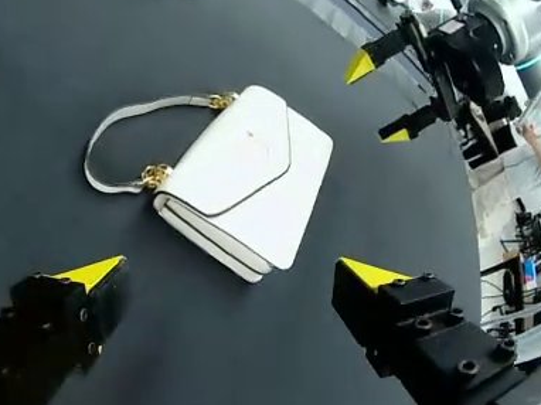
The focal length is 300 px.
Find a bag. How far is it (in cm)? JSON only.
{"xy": [238, 194], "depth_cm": 27.3}
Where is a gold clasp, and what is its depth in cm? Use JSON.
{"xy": [153, 170], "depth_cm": 30.7}
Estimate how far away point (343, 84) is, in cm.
62.2
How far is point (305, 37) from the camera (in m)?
0.653
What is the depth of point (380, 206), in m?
0.467
